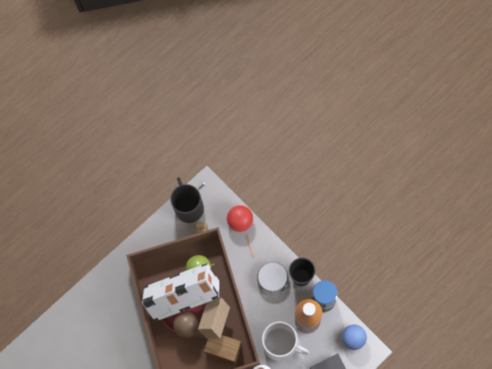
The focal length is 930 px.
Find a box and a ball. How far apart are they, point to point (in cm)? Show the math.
Box: at (214, 318), depth ~ 240.4 cm
Ball: at (186, 324), depth ~ 242.7 cm
Difference across the image ~ 7.5 cm
Depth difference = 242.7 - 240.4 = 2.3 cm
Distance = sqrt(difference across the image**2 + depth difference**2) = sqrt(7.5**2 + 2.3**2) = 7.8 cm
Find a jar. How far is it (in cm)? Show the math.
Position in the image: (324, 295)
Opposite edges: (316, 284), (334, 305)
Size in pixels = sqrt((334 - 316)**2 + (305 - 284)**2) = 28 px
True size ~ 6.9 cm
Depth = focal length * true size / size in pixels = 930 * 6.9 / 28 = 229.2 cm
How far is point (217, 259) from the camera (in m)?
2.570
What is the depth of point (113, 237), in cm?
341.0
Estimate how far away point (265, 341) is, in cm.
249.8
